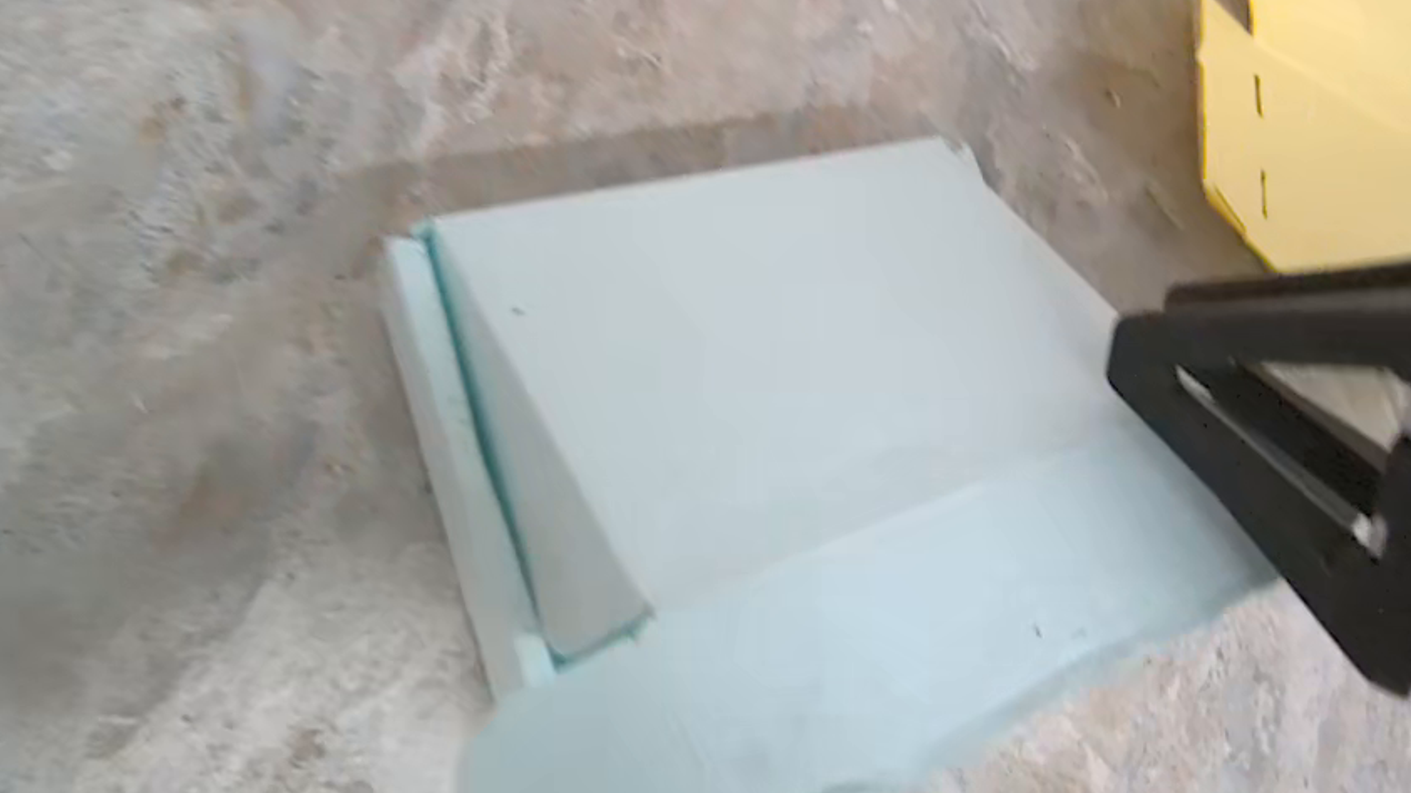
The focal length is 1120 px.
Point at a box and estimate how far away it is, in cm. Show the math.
Position in the image: (797, 383)
Endpoints: (458, 573), (1173, 457)
Apparent size = √((1173 - 458)² + (573 - 457)²) = 724 px
True size ≈ 14.8 cm
Depth = focal length × true size / apparent size = 1120 × 14.8 / 724 = 22.9 cm
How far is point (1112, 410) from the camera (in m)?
0.241
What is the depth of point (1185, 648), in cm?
34.7
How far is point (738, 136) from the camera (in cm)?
33.0
